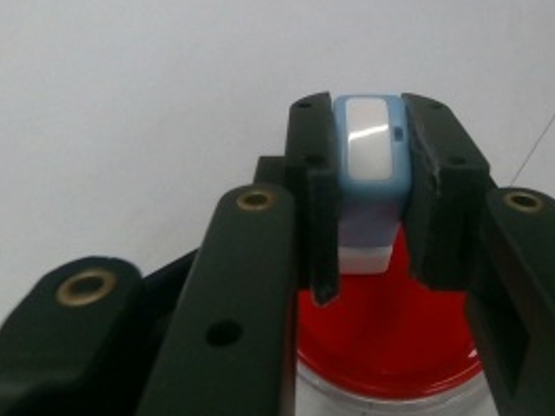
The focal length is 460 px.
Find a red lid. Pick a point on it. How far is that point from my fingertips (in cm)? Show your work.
Where the fingertips would meet: at (353, 157), depth ≈ 10.8 cm
Red lid: at (387, 347), depth ≈ 11.9 cm
Ahead = object depth - fingertip depth = 11.9 - 10.8 = 1.1 cm
Right of the fingertips ≈ 0.9 cm
Down from the fingertips ≈ 4.9 cm
Total distance = √(ahead² + right² + down²) = √(1.1² + 0.9² + 4.9²) = 5.1 cm
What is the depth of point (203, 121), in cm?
17.0
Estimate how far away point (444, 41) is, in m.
0.188
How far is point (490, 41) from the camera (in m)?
0.188
